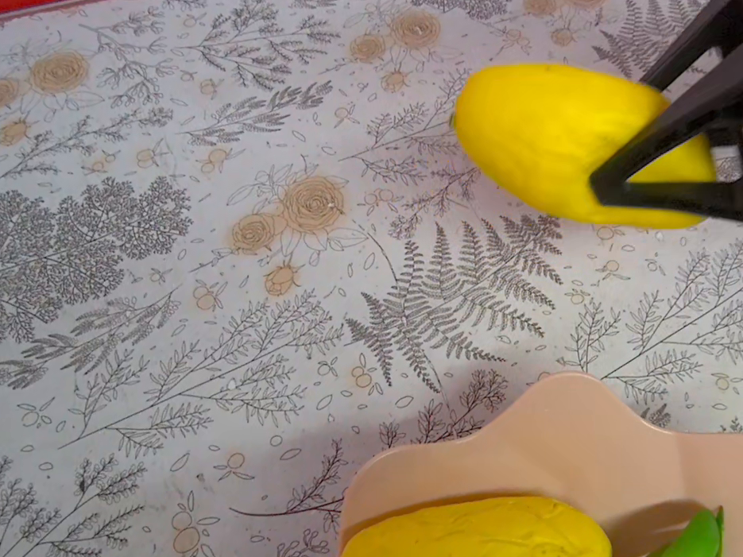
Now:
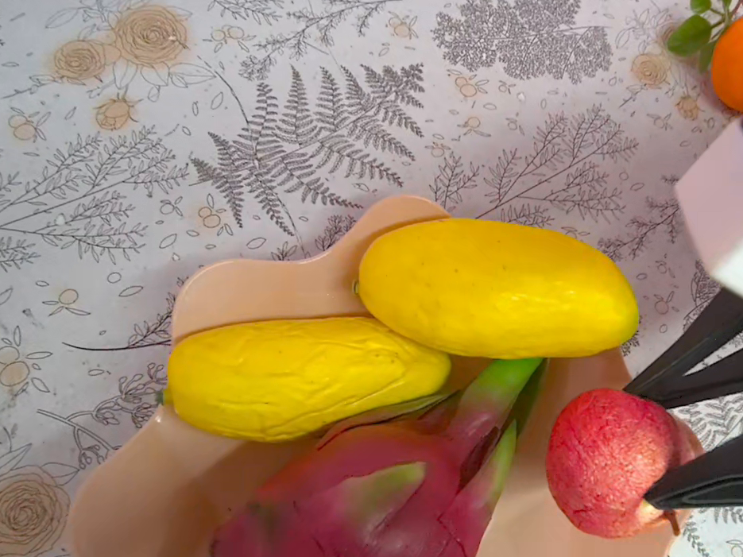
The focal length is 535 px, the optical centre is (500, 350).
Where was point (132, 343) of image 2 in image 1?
[290, 508]
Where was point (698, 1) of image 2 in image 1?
out of view
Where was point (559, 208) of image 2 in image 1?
[708, 353]
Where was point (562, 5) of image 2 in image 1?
hidden
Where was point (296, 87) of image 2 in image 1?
[440, 243]
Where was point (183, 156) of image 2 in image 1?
[338, 317]
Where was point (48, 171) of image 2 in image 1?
[223, 337]
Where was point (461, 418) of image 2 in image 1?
out of view
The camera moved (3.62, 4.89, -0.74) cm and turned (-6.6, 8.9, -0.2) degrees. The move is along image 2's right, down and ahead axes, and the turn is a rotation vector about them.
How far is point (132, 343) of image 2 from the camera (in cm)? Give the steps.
Match in image 1: (290, 508)
Lens distortion: small, but non-square pixels can throw off triangulation
Depth by eye: about 27.1 cm
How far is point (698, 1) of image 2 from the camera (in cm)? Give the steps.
Match in image 1: out of view, so can't triangulate
Depth by eye: about 37.7 cm
